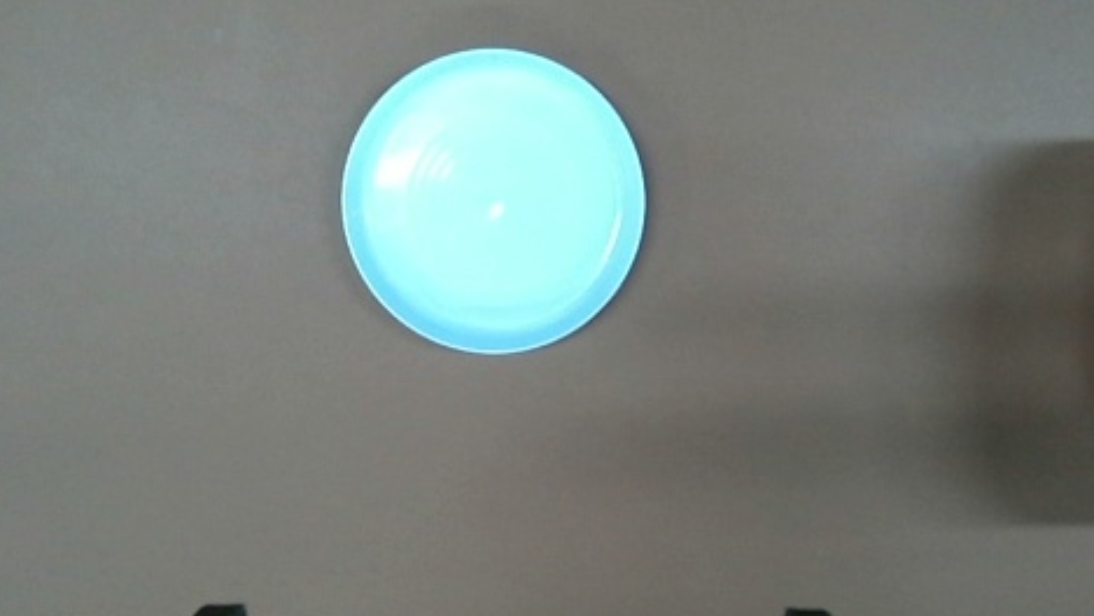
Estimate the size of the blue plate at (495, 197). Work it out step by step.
Real size: about 18.7 cm
Edges: (494, 50), (494, 353)
Apparent size = 353 - 50 = 303 px
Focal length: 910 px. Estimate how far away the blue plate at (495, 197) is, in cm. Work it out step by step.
Depth = focal length * real size / apparent size = 910 * 18.7 / 303 = 56.2 cm
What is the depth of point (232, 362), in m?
0.578
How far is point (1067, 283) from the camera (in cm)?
59.4
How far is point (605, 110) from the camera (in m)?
0.555
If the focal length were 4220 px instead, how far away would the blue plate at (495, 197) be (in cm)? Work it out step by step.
Depth = focal length * real size / apparent size = 4220 * 18.7 / 303 = 260.4 cm
